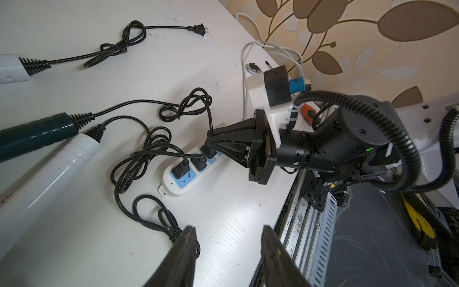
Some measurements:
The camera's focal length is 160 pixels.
how far do I still have to push forward to be even with the black plug seen at (180, 169)
Answer in metres. Just the number.
0.162
does the tool need to go right to center on the black plug seen at (180, 169)
no
Sideways distance, fingertips to the white power strip in metres? Just the number. Count right as positive.
-0.090
